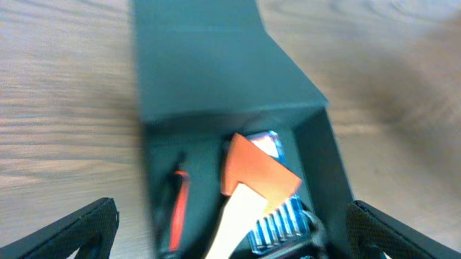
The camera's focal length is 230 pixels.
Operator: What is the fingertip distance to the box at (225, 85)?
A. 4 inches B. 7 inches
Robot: B
